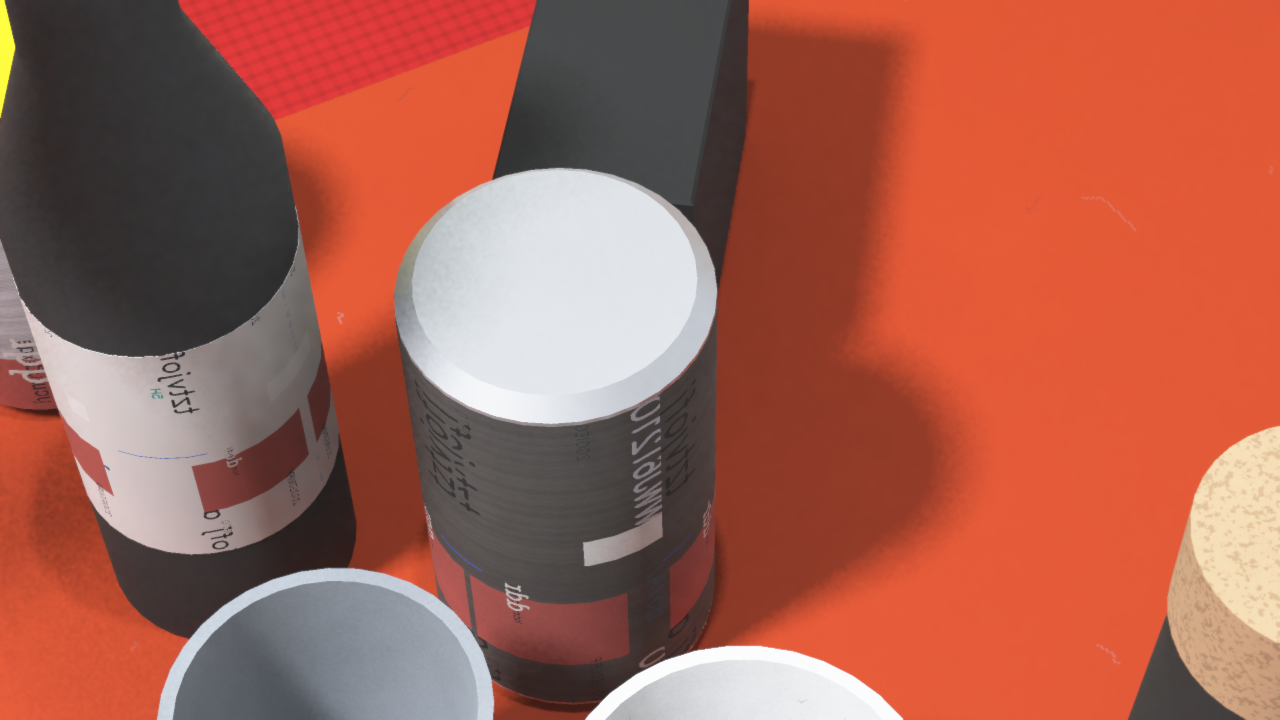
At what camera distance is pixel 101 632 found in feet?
2.042

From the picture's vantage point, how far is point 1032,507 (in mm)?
639

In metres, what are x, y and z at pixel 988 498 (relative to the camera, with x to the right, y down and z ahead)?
(0.086, 0.034, 0.641)

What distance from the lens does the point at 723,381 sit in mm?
663

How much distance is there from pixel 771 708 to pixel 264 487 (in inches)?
5.00

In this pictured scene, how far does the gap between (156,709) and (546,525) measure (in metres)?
0.125

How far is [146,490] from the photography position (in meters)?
0.568

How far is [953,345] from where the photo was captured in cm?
66.8

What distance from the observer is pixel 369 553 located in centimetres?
63.4

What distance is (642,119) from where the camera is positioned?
59.7 cm

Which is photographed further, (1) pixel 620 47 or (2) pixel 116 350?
(1) pixel 620 47

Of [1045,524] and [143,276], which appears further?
[1045,524]

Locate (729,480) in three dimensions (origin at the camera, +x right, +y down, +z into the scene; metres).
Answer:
(0.022, 0.030, 0.645)

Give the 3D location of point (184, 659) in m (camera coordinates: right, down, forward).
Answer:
(-0.090, 0.059, 0.512)

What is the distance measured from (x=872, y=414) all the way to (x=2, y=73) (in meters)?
0.227

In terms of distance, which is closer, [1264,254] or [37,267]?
[37,267]

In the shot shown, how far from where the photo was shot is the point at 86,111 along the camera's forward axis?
1.598 feet

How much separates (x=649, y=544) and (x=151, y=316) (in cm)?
11.8

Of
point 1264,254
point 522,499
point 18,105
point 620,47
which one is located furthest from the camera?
point 1264,254

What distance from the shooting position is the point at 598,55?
609mm

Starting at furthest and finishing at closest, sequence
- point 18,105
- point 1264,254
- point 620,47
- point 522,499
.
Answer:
point 1264,254
point 620,47
point 522,499
point 18,105

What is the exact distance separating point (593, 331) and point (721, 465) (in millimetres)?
135

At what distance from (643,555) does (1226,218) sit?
21.8 centimetres
